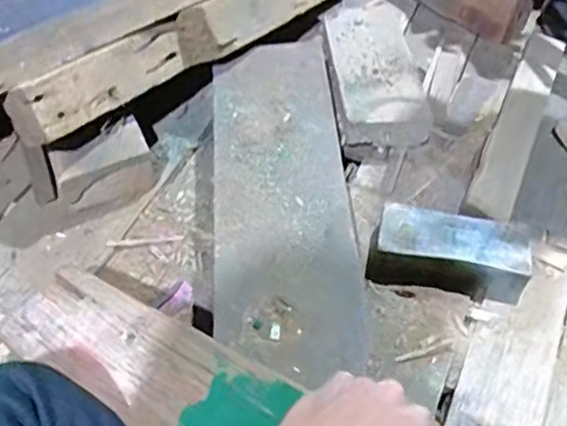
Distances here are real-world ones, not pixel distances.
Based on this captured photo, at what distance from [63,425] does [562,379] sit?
1.565 ft

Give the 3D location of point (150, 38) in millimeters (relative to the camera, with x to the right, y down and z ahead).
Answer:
(-158, -207, 718)

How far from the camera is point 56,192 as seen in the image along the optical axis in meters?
0.742

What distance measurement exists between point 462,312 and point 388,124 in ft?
0.828

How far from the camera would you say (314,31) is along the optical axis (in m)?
0.961

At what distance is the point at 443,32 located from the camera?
3.158ft

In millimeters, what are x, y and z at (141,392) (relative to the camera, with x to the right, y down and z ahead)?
(-111, 140, 472)

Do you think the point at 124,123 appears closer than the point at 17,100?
No

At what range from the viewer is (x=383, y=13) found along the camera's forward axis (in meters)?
0.916

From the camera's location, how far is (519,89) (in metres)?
0.832

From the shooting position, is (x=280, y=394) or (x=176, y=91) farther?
(x=176, y=91)

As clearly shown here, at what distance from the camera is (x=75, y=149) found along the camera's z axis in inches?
27.26

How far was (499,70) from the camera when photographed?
2.969ft

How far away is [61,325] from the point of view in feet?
1.827

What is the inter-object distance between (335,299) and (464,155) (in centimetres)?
32.9

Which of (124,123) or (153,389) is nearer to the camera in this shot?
(153,389)

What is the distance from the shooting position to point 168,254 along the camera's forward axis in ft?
2.339

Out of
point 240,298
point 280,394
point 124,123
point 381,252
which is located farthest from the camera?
point 124,123

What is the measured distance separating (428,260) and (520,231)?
113 mm

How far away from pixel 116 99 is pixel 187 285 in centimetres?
22.6

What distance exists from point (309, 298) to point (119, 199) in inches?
11.78

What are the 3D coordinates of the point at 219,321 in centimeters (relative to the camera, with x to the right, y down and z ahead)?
(-6.0, 10.1, 56.4)

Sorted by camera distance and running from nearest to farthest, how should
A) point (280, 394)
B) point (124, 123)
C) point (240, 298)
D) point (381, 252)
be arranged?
point (280, 394) → point (240, 298) → point (381, 252) → point (124, 123)
